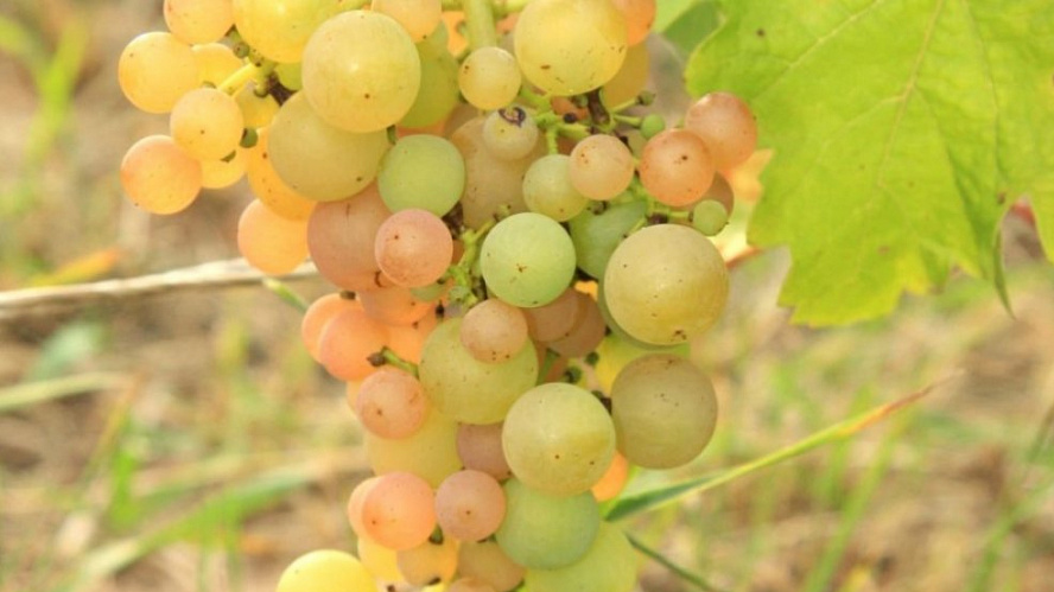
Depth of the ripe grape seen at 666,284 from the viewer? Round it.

Somewhere near 0.27 m.

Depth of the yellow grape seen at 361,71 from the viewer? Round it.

Somewhere near 0.28 m.

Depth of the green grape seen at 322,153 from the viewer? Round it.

Somewhere near 0.29 m.

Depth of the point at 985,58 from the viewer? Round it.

Somewhere near 0.33 m.

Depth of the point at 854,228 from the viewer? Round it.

Somewhere near 0.34 m.

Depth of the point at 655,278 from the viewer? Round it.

Somewhere near 0.27 m.

